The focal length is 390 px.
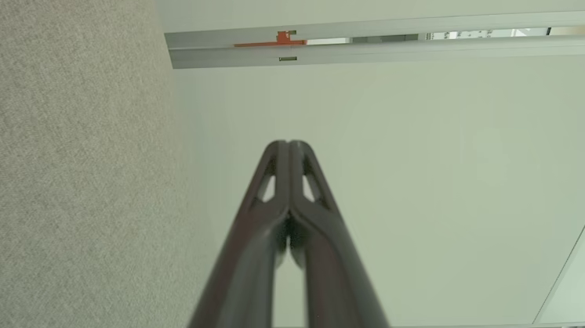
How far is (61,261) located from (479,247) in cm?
104.3

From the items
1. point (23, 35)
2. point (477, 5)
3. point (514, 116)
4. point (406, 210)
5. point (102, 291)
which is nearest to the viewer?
point (23, 35)

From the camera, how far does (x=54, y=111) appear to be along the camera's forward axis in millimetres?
209

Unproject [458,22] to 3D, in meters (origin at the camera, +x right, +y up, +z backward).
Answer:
(0.296, 0.254, -0.673)

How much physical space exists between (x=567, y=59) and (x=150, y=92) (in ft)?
2.488

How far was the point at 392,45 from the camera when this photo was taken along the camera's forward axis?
70.6cm

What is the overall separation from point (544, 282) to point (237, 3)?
1.123m

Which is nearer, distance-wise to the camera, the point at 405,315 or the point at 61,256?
the point at 61,256

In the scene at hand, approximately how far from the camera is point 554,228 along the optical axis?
0.991 m

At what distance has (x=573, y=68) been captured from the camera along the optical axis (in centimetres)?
72.4

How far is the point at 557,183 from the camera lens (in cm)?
89.9

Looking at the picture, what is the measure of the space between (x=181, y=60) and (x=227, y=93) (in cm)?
11.1

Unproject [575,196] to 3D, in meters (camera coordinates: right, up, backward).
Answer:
(0.669, -0.076, -0.924)

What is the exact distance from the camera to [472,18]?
2.193ft

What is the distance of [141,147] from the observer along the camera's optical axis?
31.8 cm

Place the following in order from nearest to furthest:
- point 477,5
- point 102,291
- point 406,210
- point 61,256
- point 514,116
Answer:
1. point 61,256
2. point 102,291
3. point 477,5
4. point 514,116
5. point 406,210

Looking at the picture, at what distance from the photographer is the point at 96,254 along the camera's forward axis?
25.4 centimetres

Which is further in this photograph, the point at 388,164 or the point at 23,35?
the point at 388,164

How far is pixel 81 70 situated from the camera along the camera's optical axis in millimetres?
233

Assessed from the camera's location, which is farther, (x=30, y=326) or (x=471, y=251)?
(x=471, y=251)

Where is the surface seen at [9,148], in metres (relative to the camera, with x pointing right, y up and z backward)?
(-0.138, 0.007, -0.179)

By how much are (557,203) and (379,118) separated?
0.506m

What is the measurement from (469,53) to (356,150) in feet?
0.969
